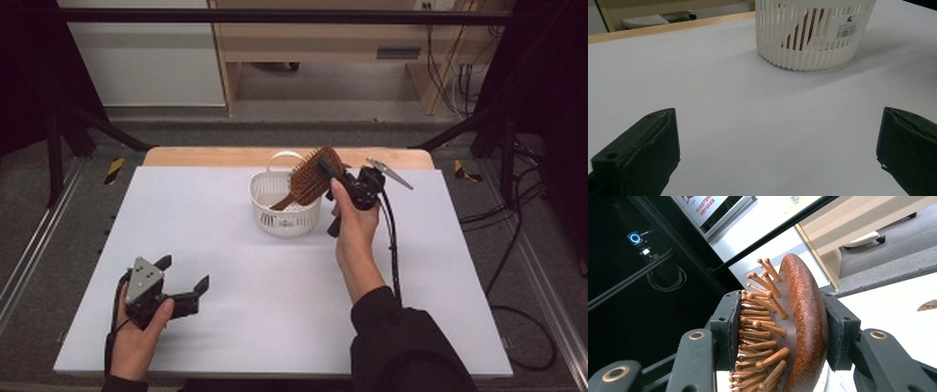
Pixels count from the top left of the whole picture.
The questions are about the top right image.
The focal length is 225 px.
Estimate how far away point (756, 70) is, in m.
0.294
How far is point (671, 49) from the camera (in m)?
0.336
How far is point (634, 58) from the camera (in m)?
0.314
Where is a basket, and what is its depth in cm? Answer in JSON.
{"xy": [815, 27], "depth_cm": 25.0}
